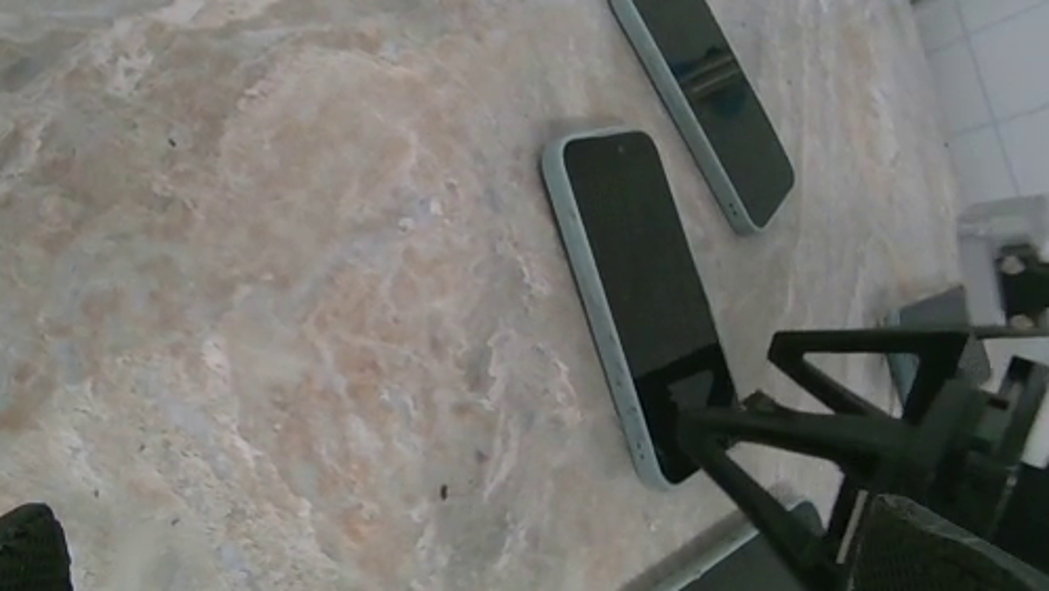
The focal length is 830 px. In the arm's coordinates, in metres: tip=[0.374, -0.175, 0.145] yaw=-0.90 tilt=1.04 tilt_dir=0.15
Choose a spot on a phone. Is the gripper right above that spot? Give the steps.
Phone: pixel (665, 15)
Going straight down, the gripper lands at: (81, 562)
Error right in the image ≈ 0.240 m
Error up in the image ≈ 0.262 m
Image right, in the arm's axes = (cos(yaw), sin(yaw)) = (cos(-0.90), sin(-0.90)) = (0.622, -0.783)
Image up, in the arm's axes = (-sin(yaw), cos(yaw)) = (0.783, 0.622)
Move = error right · image right + error up · image up = 0.240 · (0.622, -0.783) + 0.262 · (0.783, 0.622) = (0.354, -0.025) m
Target = tip + move = (0.374, -0.175) + (0.354, -0.025) = (0.728, -0.200) m
Distance to move = √(0.354² + (-0.025)²) = 0.355 m
Lined up (within 0.02 m)? 0.355 ≥ 0.02, so no
